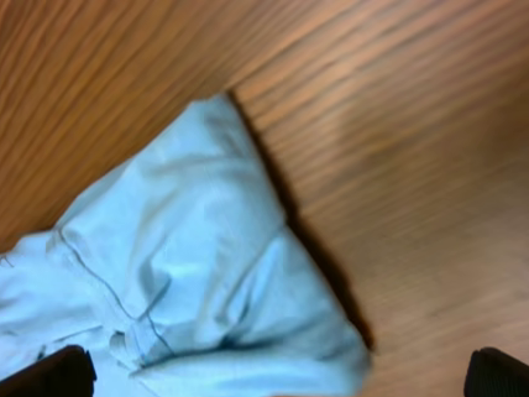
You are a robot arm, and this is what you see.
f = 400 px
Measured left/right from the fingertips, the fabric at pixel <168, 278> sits 0.073 metres left.
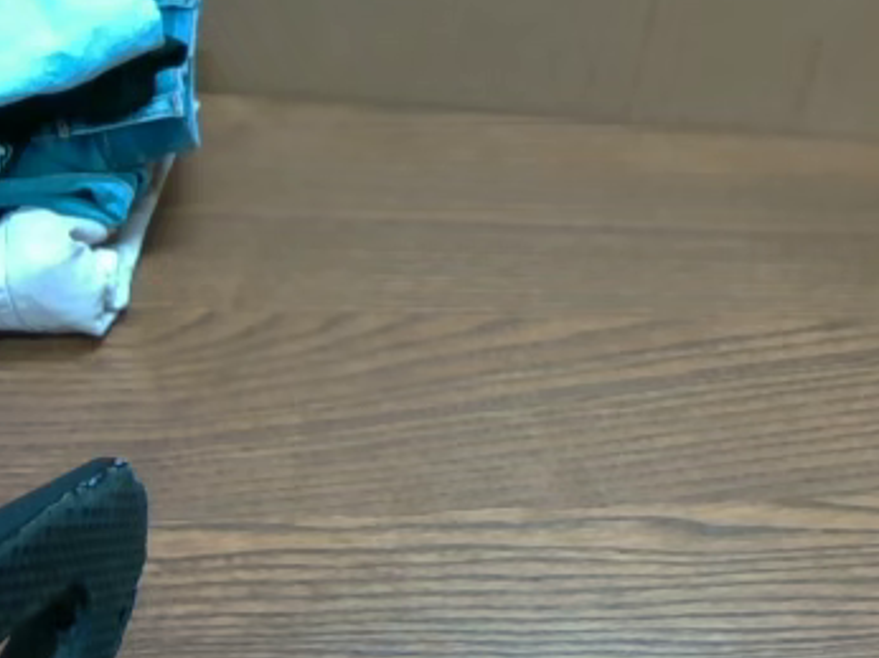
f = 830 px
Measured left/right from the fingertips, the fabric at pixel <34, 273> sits 0.199 metres left.
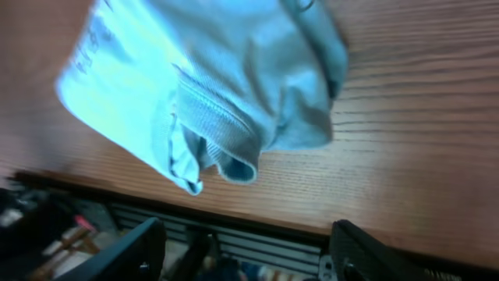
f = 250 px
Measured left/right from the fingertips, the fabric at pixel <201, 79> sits 0.025 metres left.
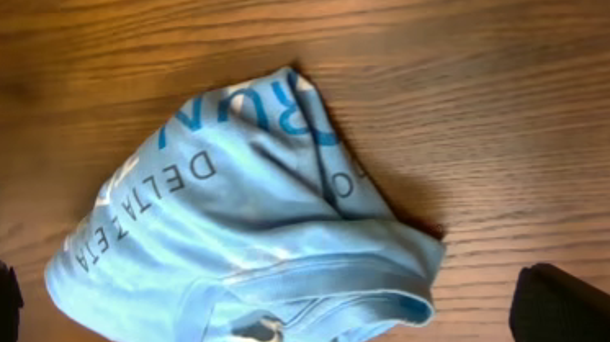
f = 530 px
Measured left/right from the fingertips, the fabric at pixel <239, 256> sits 0.015 metres left.
